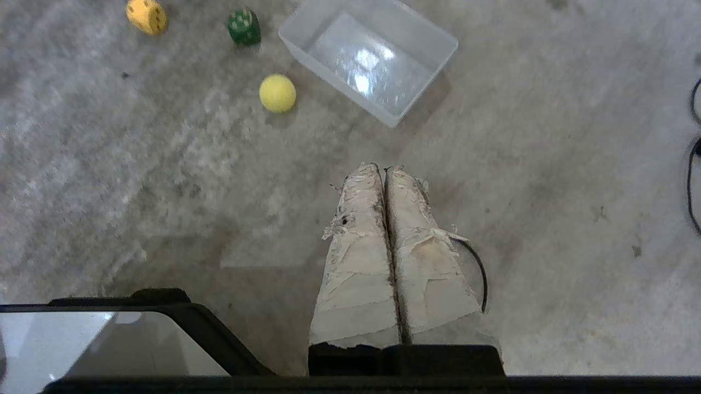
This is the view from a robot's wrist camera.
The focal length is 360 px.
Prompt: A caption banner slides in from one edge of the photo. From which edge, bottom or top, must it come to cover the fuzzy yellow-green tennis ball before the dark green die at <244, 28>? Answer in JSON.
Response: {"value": "bottom"}

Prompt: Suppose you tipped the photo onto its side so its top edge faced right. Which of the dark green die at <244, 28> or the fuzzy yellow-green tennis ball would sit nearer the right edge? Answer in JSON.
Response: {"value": "the dark green die"}

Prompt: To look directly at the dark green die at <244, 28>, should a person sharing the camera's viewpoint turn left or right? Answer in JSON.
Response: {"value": "left"}

